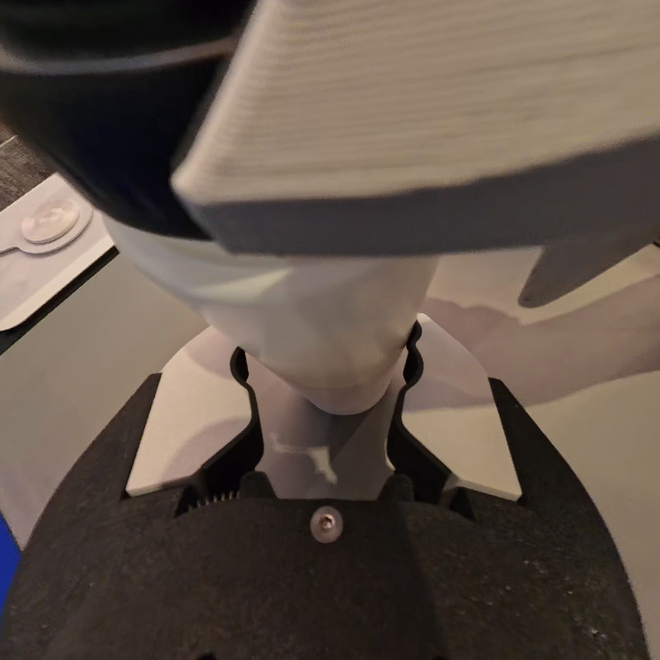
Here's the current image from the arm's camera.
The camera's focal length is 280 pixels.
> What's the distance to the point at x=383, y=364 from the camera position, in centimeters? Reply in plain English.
Seen from the camera, the point at x=383, y=364 lies at a depth of 10.8 centimeters.
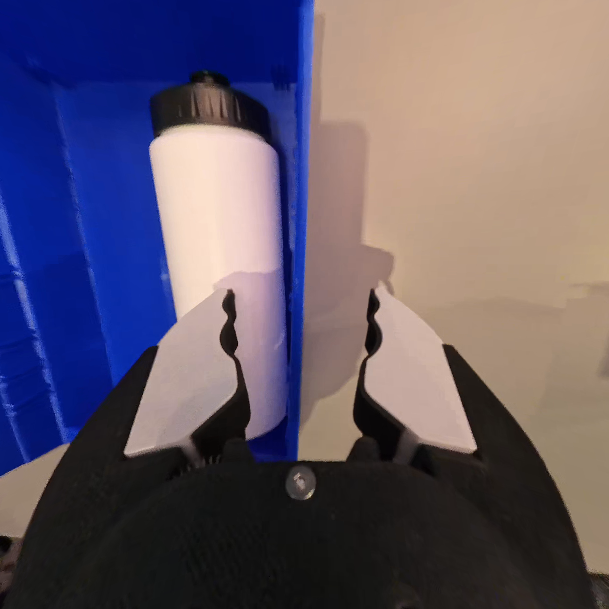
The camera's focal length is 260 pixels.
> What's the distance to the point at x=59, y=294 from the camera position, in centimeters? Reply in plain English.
Seen from the camera, the point at x=59, y=294 lies at a depth of 20.1 centimeters.
